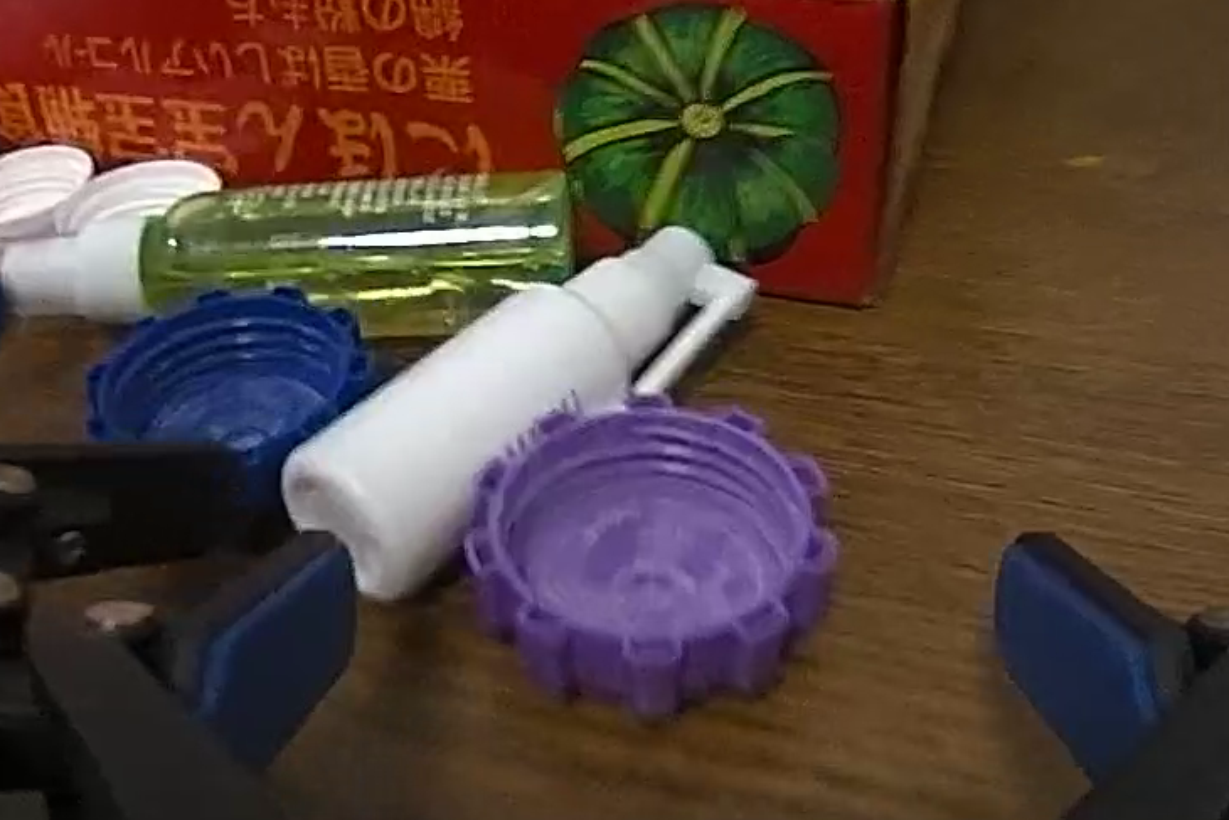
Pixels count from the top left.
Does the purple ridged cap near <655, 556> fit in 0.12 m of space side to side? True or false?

true

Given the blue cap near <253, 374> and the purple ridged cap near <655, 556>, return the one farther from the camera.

The blue cap sits farther back.

